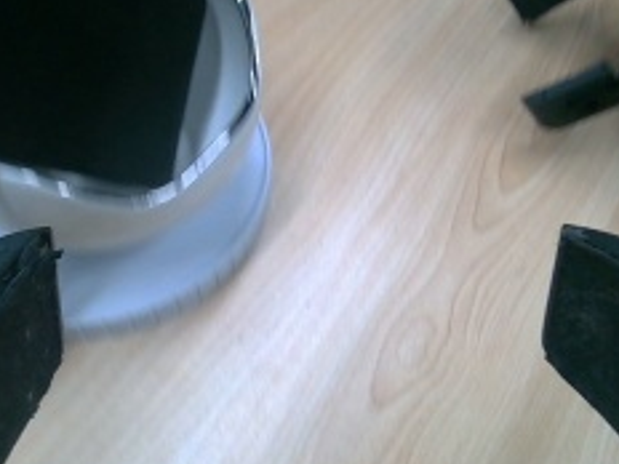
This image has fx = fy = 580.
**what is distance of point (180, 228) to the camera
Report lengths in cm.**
Roughly 25.2 cm.

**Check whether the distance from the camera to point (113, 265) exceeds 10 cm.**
Yep.

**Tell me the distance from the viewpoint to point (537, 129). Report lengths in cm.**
Roughly 31.7 cm.

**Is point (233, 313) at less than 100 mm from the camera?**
Nope.

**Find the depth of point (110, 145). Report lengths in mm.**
Roughly 202 mm.

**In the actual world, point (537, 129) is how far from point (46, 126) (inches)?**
Roughly 9.7 in.

